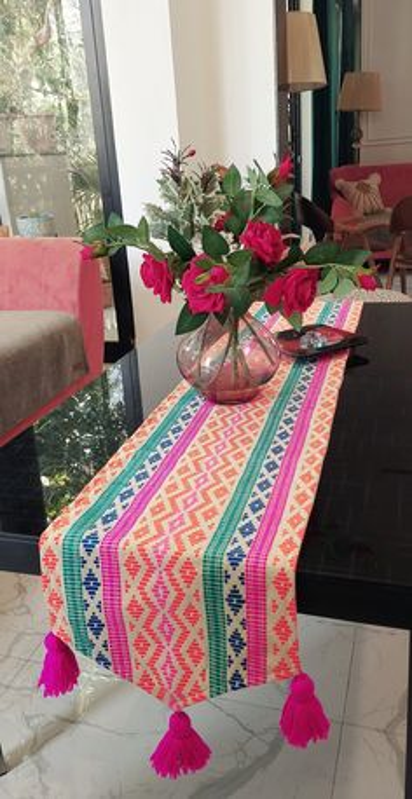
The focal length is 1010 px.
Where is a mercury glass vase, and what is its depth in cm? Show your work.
Position in the image: (229, 358)
Opposite edges: (178, 367), (278, 351)
Size in pixels = √((278 - 178)² + (367 - 351)²) = 101 px
Actual size ≈ 18.6 cm
Distance from the camera = focal length · actual size / size in pixels = 1010 · 18.6 / 101 = 186.0 cm
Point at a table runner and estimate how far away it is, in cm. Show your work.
Position in the image: (198, 534)
Opposite edges: (117, 674), (337, 304)
Size in pixels = √((337 - 117)² + (674 - 304)²) = 430 px
Actual size ≈ 63.4 cm
Distance from the camera = focal length · actual size / size in pixels = 1010 · 63.4 / 430 = 148.9 cm
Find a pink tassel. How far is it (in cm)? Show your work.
Position in the image: (302, 714)
Opposite edges: (301, 674), (304, 747)
Size in pixels = √((304 - 301)² + (747 - 674)²) = 73 px
Actual size ≈ 10.4 cm
Distance from the camera = focal length · actual size / size in pixels = 1010 · 10.4 / 73 = 143.9 cm
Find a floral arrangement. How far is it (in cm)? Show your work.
Position in the image: (229, 243)
Opposite edges: (110, 215), (372, 281)
Size in pixels = √((372 - 110)² + (281 - 215)²) = 270 px
Actual size ≈ 45.4 cm
Distance from the camera = focal length · actual size / size in pixels = 1010 · 45.4 / 270 = 169.8 cm
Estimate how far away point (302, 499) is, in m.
1.532
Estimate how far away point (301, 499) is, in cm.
153.3
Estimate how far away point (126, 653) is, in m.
1.487
